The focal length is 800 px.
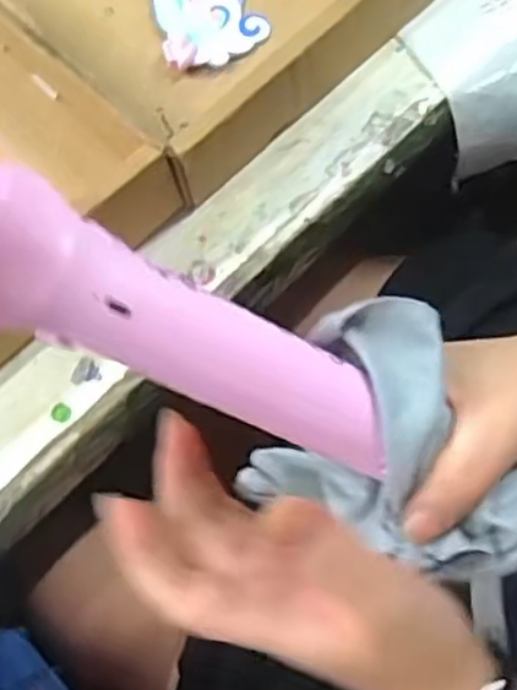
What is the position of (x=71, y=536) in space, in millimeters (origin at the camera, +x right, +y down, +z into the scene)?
(-123, 124, 557)

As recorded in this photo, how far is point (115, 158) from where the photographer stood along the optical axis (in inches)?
17.69

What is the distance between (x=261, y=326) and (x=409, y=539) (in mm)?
100

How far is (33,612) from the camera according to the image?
1.816 ft

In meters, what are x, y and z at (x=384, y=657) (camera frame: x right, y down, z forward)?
(0.043, 0.103, 0.278)

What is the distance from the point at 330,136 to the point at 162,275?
0.717 feet

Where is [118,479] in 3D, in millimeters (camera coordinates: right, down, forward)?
(-94, 89, 561)

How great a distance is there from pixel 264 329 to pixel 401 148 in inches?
8.48

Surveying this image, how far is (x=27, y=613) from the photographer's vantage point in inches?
21.83

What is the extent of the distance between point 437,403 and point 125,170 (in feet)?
0.642

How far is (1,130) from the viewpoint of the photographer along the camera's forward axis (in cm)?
46.6

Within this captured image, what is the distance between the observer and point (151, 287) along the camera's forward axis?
27.7 cm

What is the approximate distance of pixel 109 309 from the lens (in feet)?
0.875

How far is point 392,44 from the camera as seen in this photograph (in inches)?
18.86

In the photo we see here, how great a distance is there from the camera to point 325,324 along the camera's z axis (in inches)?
12.64

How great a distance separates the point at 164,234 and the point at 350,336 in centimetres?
16.5

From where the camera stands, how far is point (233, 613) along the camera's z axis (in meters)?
0.287
